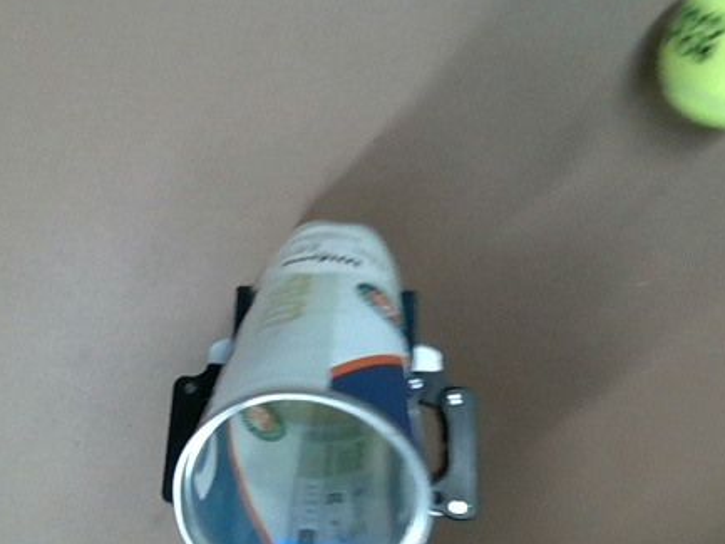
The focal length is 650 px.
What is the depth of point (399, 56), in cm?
32.3
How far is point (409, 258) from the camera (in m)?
0.369
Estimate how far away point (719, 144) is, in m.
0.328
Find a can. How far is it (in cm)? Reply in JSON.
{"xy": [300, 484], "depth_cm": 23.1}
